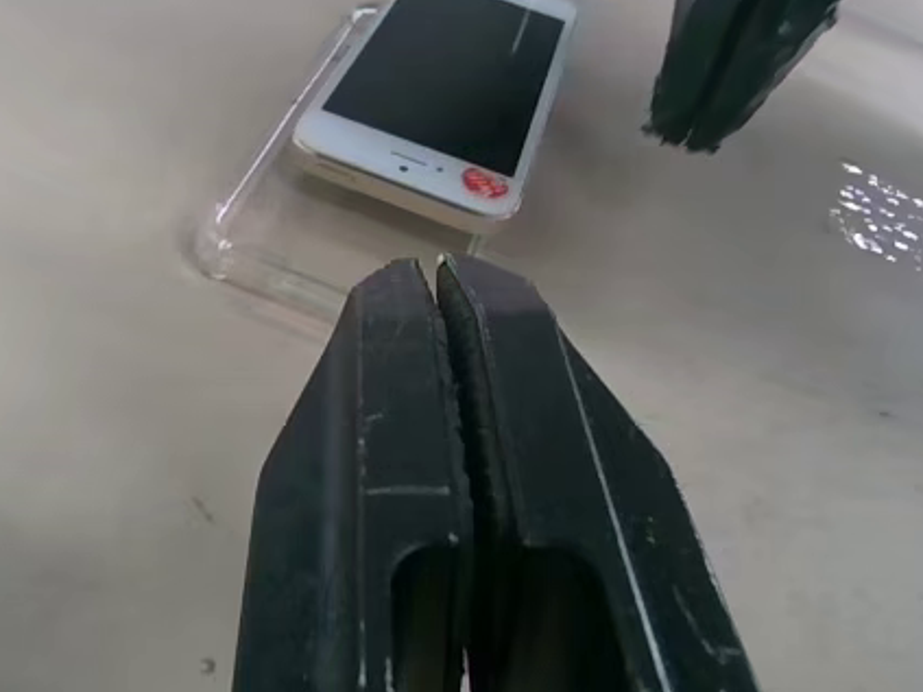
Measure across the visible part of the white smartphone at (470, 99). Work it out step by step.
True size ≈ 5.7 cm
Edge pixels: (345, 56), (543, 125)
Size in pixels = √((543 − 345)² + (125 − 56)²) = 210 px
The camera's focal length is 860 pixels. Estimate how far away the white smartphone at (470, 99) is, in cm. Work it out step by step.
Distance = focal length × true size / size in pixels = 860 × 5.7 / 210 = 23.3 cm
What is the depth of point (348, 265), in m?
0.195
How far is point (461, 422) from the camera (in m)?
0.068
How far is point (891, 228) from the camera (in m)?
0.256
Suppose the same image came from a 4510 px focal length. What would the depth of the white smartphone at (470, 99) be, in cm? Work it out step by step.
Distance = focal length × true size / size in pixels = 4510 × 5.7 / 210 = 122.4 cm
